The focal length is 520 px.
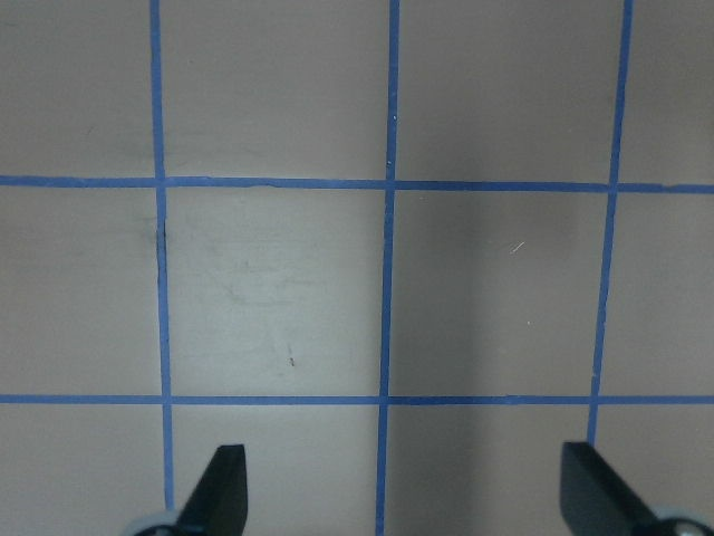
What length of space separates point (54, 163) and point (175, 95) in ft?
0.48

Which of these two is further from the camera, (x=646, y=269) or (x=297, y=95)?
(x=646, y=269)

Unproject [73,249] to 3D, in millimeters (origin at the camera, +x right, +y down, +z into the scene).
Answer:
(-307, -19, 548)

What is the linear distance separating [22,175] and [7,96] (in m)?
0.08

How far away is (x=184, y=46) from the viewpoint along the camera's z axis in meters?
0.53

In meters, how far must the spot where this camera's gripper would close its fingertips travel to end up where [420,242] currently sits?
0.41

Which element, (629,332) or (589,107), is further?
(629,332)

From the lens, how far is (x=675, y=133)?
0.55m

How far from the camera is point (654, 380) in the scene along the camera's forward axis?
59.0 cm

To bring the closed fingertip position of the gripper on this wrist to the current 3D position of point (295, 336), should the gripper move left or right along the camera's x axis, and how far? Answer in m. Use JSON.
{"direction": "left", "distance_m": 0.085}

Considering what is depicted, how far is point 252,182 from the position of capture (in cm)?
54.5

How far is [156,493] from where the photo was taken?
0.59m

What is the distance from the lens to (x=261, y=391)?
576mm

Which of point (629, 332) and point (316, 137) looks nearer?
point (316, 137)

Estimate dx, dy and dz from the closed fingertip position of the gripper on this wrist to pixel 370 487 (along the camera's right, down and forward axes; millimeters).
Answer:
(-1, 196, 435)

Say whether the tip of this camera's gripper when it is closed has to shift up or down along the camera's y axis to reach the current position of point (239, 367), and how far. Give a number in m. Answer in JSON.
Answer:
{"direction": "down", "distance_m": 0.053}

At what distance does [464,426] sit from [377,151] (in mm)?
323

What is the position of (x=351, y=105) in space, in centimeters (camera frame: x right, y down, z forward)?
(-1.0, -16.8, 53.8)

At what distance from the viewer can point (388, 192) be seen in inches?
21.71

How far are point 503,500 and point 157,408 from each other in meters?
0.41

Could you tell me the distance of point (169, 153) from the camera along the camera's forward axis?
0.54 metres

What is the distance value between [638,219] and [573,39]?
20.4 centimetres

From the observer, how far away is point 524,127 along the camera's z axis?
0.55 m

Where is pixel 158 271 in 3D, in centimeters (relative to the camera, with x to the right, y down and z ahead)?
(-21.8, 0.5, 55.4)

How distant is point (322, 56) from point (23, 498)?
593 millimetres
